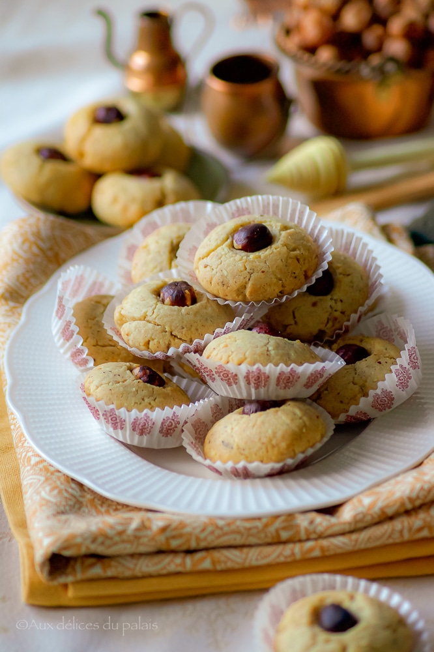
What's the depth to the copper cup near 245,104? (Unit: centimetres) Its depth is about 60.5 centimetres.
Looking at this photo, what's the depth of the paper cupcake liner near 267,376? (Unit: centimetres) 40.4 centimetres or so.
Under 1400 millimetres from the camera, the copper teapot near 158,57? Yes.
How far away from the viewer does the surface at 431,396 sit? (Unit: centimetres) Depth: 42.6 centimetres.
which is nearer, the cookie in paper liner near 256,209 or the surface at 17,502 The closer one is the surface at 17,502.
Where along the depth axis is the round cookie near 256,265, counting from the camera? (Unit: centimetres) Looks like 43.2 centimetres.
